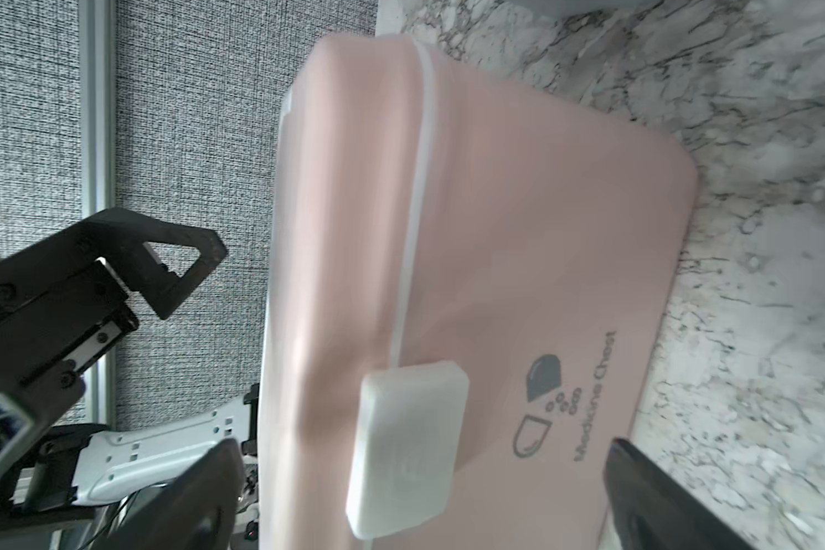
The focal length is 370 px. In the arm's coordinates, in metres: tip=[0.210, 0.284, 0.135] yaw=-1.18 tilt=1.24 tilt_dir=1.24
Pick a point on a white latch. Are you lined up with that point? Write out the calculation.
White latch: pixel (406, 451)
Going straight down, the gripper lands at: (716, 423)
Error right in the image ≈ -0.013 m
Error up in the image ≈ 0.000 m
Image right, in the arm's axes = (cos(yaw), sin(yaw)) = (cos(-1.18), sin(-1.18)) = (0.381, -0.925)
Image up, in the arm's axes = (-sin(yaw), cos(yaw)) = (0.925, 0.381)
Move = error right * image right + error up * image up = -0.013 * (0.381, -0.925) + 0.000 * (0.925, 0.381) = (-0.005, 0.012) m
New position = tip + move = (0.210, 0.284) + (-0.005, 0.012) = (0.205, 0.296) m
Distance to move = sqrt((-0.005)^2 + 0.012^2) = 0.013 m
Lined up (within 0.02 m)? 0.013 < 0.02, so yes
